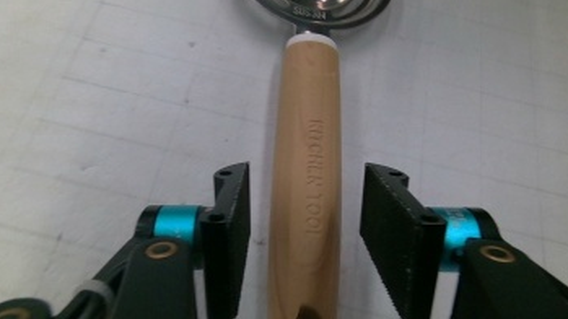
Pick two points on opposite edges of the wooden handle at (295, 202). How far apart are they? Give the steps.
True size ≈ 2.1 cm
Edges: (272, 202), (339, 202)
Size in pixels = 339 − 272 = 67 px
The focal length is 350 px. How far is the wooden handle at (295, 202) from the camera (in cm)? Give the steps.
Depth = focal length × true size ÷ size in pixels = 350 × 2.1 ÷ 67 = 11.0 cm
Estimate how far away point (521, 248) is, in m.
0.131
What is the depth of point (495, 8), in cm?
17.3
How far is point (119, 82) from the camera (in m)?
0.140
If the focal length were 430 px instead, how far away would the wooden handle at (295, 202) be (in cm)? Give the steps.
Depth = focal length × true size ÷ size in pixels = 430 × 2.1 ÷ 67 = 13.5 cm
